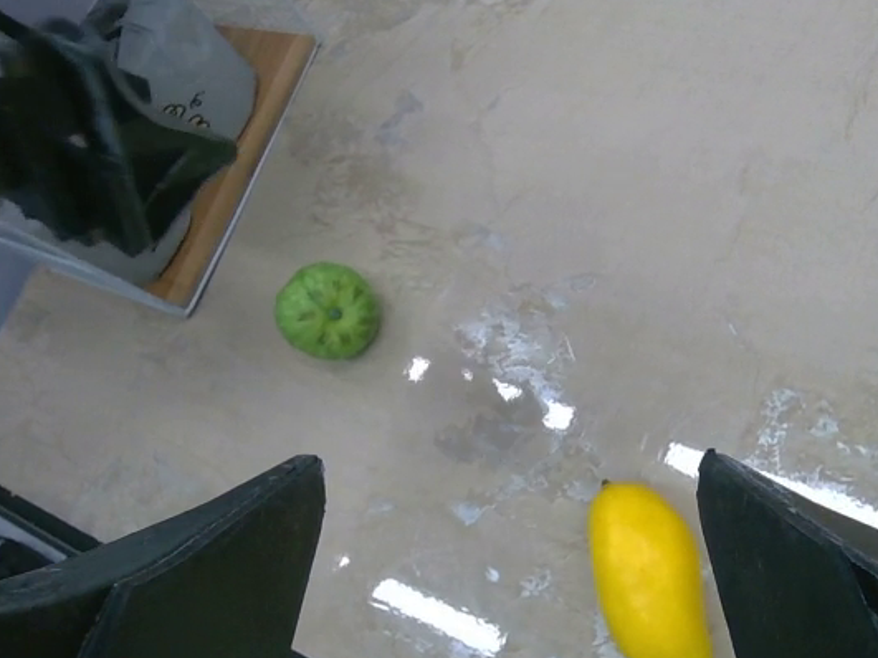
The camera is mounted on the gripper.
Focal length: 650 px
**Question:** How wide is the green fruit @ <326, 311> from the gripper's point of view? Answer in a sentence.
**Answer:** The breadth of the green fruit @ <326, 311> is about 7.3 centimetres.

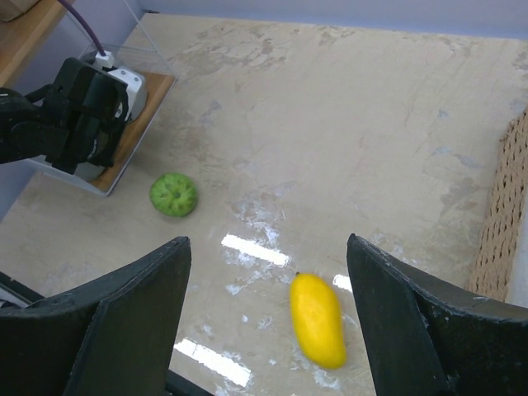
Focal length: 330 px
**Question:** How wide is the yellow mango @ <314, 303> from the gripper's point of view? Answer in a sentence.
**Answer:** The breadth of the yellow mango @ <314, 303> is about 6.0 centimetres.

